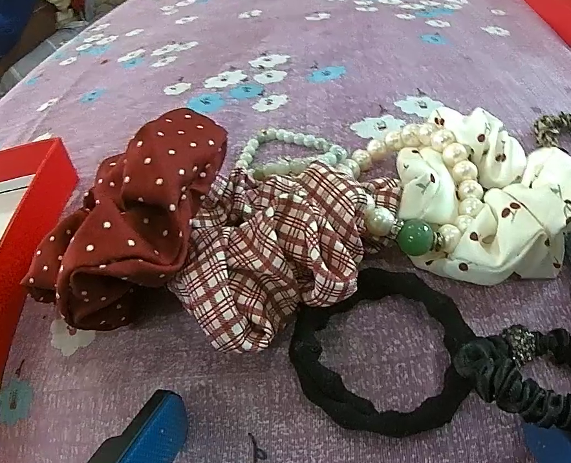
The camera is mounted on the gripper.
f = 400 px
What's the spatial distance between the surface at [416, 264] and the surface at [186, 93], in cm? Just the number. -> 19.5
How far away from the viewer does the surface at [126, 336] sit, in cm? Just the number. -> 13.4
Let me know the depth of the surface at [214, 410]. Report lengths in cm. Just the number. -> 11.2
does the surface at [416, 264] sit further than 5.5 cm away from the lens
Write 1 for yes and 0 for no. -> 1
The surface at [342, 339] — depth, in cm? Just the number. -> 12.1
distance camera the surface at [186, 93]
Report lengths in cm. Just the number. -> 25.2
